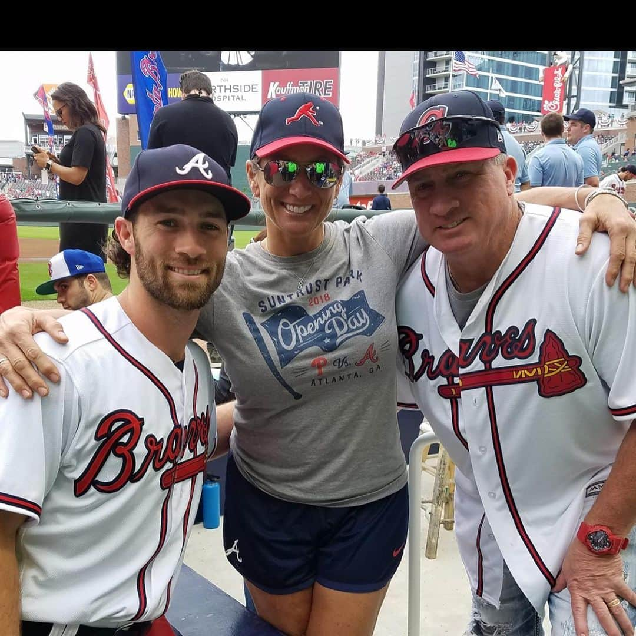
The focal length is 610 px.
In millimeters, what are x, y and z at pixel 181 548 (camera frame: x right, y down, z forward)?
(-413, 695, 1833)

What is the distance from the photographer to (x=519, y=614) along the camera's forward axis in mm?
2072

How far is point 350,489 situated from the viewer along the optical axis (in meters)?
2.06

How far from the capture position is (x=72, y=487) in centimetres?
159

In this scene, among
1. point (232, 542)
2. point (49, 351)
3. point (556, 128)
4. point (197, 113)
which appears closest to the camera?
point (49, 351)

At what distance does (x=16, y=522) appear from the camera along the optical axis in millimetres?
1497

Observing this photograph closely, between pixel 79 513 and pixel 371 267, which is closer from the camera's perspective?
pixel 79 513

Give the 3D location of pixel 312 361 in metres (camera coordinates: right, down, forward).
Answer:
(-0.02, 0.14, 1.98)

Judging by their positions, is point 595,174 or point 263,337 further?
point 595,174

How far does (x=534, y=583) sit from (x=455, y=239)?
109cm

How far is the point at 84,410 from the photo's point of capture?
1.58 metres

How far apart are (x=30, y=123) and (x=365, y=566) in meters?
63.7

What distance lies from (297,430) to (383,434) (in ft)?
1.00

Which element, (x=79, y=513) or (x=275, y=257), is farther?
(x=275, y=257)

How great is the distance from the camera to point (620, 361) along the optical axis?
1.70 m

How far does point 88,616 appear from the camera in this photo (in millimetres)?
1597

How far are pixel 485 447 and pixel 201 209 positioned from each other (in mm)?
1145

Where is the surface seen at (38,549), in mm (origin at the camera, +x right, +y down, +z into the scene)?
(-722, 597, 1570)

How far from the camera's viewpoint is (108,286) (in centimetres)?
439

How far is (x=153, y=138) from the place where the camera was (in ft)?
10.9

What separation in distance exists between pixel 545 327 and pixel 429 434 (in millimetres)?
917

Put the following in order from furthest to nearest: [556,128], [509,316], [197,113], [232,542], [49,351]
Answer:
[556,128] > [197,113] > [232,542] > [509,316] > [49,351]

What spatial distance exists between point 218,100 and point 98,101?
29.2 metres
